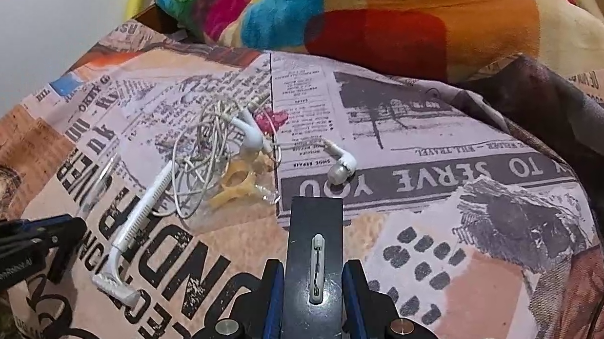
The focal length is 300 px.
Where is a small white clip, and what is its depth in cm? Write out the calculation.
Location: (318, 244)
Edges: (316, 304), (318, 233)
Size in the image = √((318 - 316)² + (304 - 233)²) = 71 px
Real size ≈ 3.1 cm
Depth = focal length · real size / size in the image = 300 · 3.1 / 71 = 13.1 cm
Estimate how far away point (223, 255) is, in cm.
16.6
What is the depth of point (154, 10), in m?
0.561
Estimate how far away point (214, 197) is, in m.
0.187
